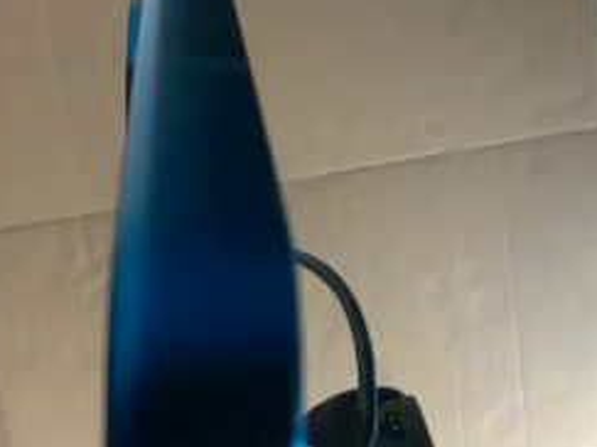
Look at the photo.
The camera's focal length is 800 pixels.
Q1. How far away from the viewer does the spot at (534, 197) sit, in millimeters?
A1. The depth is 959 millimeters.

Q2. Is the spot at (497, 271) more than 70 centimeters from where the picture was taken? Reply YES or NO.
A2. YES

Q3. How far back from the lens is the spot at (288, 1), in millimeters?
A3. 876 millimeters, roughly.

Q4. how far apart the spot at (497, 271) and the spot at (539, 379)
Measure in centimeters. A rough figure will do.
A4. About 15 centimeters.

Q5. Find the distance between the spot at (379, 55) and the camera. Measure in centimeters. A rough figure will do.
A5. Around 90 centimeters.

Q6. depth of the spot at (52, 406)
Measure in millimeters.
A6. Roughly 1006 millimeters from the viewpoint.

